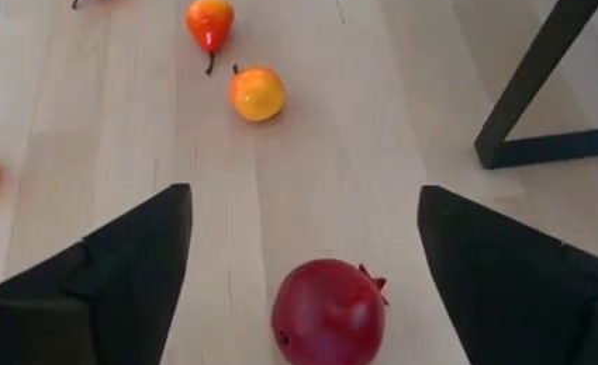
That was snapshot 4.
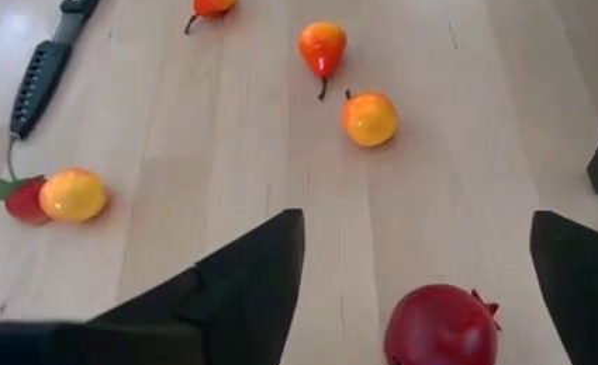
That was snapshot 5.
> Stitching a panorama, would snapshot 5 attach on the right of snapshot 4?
no
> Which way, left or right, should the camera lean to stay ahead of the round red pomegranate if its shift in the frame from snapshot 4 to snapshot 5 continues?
right
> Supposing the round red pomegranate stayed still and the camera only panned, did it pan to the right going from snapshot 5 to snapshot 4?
yes
